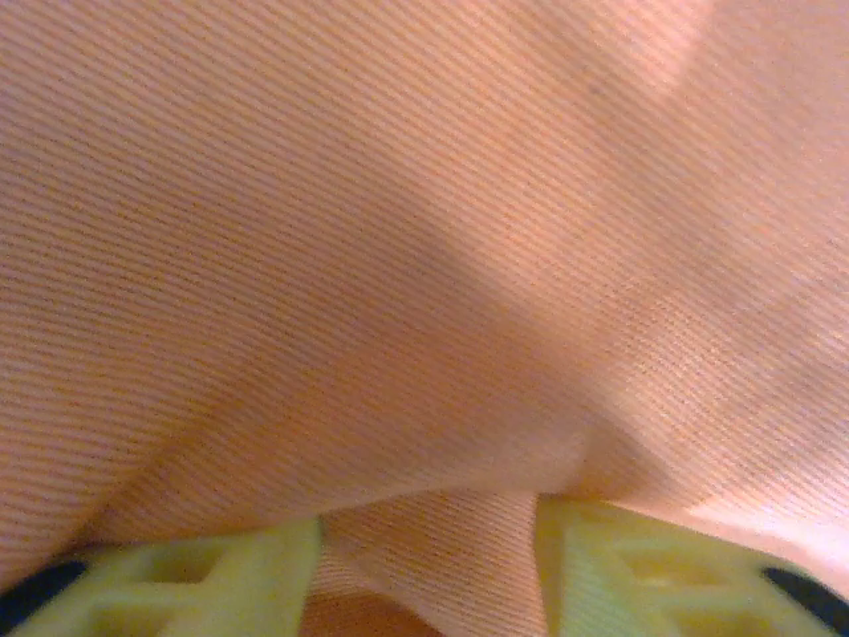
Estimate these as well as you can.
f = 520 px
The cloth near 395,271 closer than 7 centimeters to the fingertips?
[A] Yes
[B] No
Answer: A
